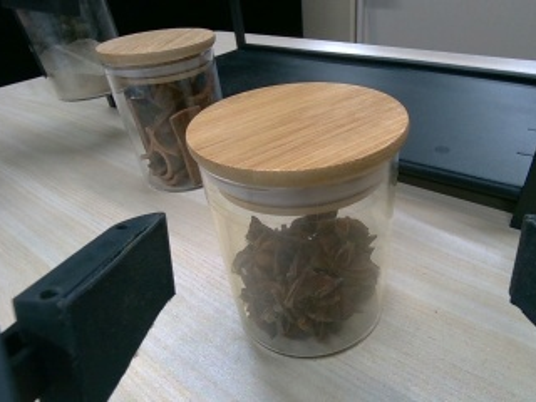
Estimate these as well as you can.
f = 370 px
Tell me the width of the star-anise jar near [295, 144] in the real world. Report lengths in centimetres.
5.7cm.
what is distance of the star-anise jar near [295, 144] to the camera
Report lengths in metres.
0.098m.
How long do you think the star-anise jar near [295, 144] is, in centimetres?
10.1cm.
